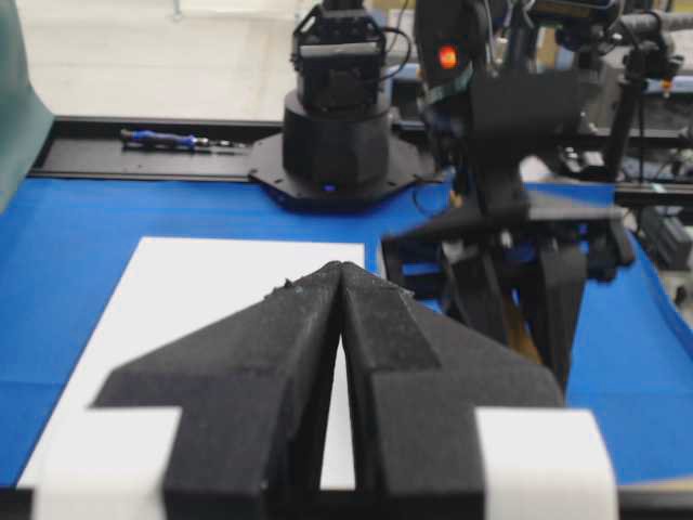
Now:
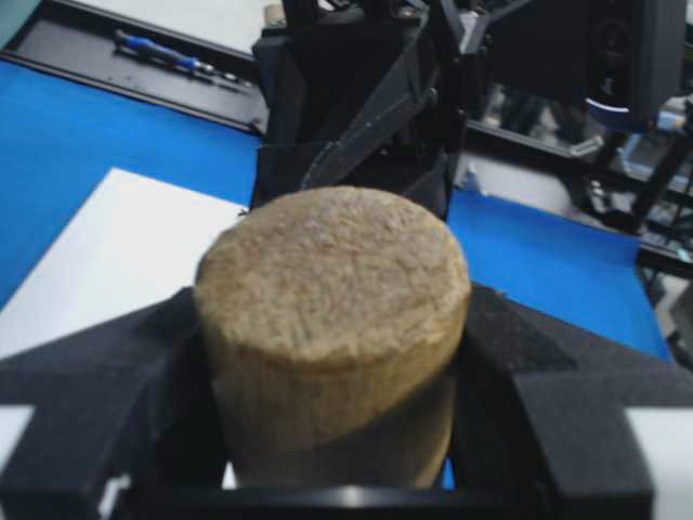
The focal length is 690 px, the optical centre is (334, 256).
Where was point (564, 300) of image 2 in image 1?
hidden
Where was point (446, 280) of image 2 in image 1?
moved
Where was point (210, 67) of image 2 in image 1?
[206, 140]
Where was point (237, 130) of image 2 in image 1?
[240, 183]
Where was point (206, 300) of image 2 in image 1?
moved
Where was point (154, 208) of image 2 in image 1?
[183, 259]
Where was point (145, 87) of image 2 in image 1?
[155, 169]
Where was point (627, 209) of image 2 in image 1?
[600, 163]
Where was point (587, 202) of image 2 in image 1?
[563, 166]
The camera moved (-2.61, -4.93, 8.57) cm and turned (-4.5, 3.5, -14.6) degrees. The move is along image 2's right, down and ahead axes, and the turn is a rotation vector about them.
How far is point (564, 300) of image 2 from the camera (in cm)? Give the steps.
In image 1: hidden, so can't triangulate
Depth by eye ≈ 61.0 cm
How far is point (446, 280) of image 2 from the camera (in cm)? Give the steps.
In image 1: it moved, so can't triangulate
Depth by eye ≈ 10.0 cm
